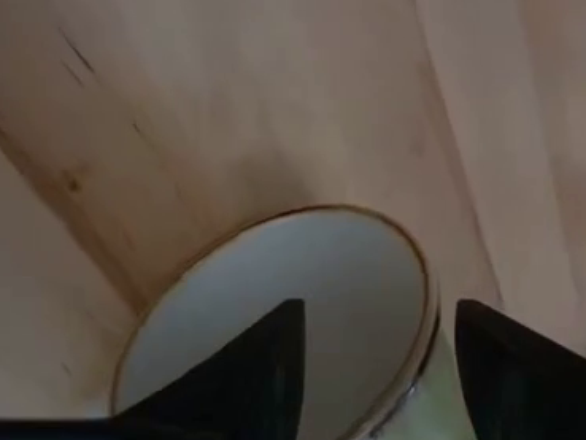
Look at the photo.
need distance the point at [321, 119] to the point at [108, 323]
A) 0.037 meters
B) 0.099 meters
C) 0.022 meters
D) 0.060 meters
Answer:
B
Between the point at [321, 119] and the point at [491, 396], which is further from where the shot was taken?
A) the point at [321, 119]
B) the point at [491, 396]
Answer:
A
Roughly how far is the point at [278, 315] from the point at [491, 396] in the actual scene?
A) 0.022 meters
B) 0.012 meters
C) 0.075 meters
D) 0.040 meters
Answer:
D
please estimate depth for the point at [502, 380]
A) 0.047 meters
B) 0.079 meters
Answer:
B
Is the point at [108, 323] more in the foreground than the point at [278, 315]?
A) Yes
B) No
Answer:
B
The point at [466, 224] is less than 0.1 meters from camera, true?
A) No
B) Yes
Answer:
A
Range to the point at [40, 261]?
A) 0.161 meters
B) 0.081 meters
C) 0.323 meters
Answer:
A
